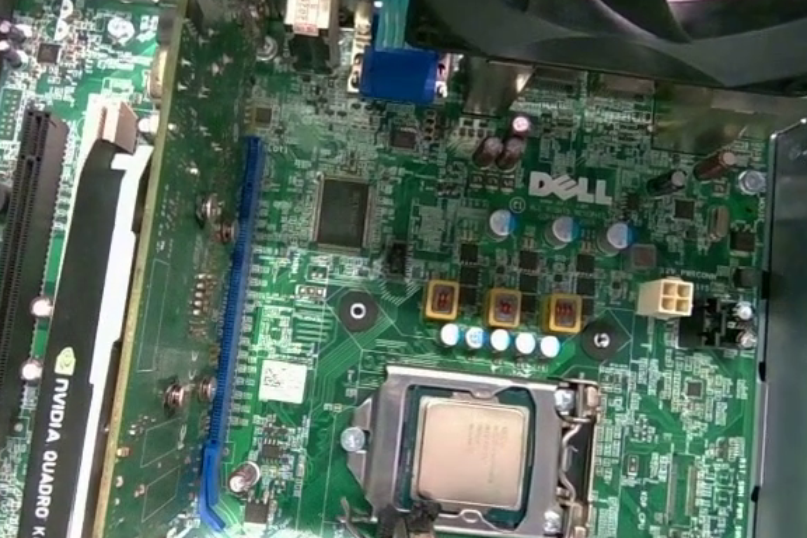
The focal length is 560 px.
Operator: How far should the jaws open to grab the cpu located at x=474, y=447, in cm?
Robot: 3 centimetres
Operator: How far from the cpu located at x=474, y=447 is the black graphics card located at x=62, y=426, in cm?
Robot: 11 centimetres
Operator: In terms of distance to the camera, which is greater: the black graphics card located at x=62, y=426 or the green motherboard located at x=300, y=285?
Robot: The green motherboard
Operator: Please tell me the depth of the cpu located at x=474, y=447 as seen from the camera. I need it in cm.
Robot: 16 centimetres
